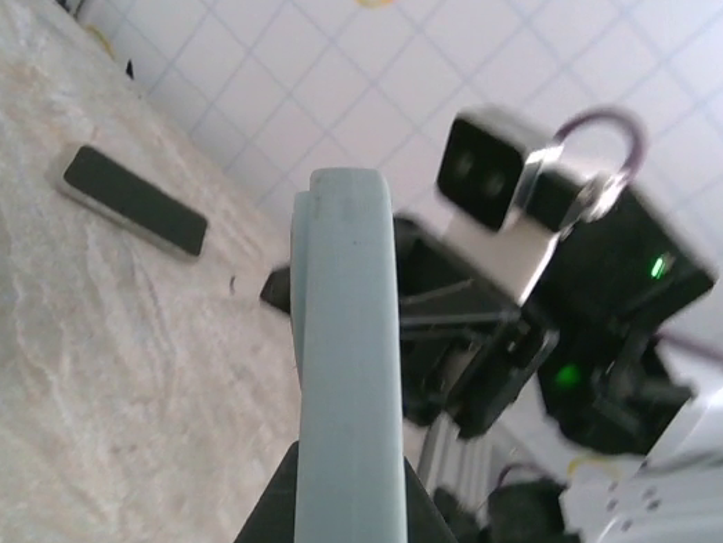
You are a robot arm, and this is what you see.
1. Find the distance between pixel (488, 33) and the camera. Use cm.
61.4cm
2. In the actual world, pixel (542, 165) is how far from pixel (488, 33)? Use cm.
46.0cm
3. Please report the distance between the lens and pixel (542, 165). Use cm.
21.8cm
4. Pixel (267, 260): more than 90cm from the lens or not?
nope
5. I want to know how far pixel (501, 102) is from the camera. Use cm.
63.9cm
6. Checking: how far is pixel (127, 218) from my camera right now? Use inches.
19.8in
